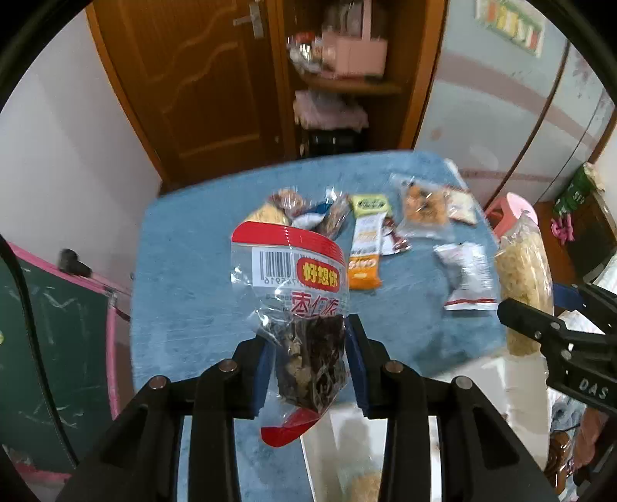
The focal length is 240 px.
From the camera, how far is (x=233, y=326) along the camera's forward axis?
301 mm

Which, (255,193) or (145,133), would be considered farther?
(145,133)

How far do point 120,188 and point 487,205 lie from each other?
2.087 m

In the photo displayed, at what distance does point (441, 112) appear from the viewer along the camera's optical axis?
594 millimetres

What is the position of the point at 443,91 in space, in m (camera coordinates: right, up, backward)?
(0.437, 0.545, -0.515)

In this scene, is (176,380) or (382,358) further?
(176,380)

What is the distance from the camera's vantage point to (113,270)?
798 mm

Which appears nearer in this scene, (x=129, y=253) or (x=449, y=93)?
(x=449, y=93)

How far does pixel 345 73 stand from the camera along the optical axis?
1.949ft

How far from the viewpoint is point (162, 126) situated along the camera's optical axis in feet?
3.294

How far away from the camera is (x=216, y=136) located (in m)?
1.186

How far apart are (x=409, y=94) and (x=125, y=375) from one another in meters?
1.484

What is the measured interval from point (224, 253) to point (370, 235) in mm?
220

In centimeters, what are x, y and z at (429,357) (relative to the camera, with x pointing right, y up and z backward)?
(16.5, -12.8, -26.9)

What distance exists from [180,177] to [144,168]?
30.6cm

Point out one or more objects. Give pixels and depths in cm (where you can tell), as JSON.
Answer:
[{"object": "red top band", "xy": [292, 237]}, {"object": "orange oat bar", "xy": [364, 251], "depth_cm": 32.0}, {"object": "blue-clothed table", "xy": [185, 270], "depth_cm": 34.1}]

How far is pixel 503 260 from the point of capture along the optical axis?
0.363 ft

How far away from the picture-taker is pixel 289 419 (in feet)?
0.313
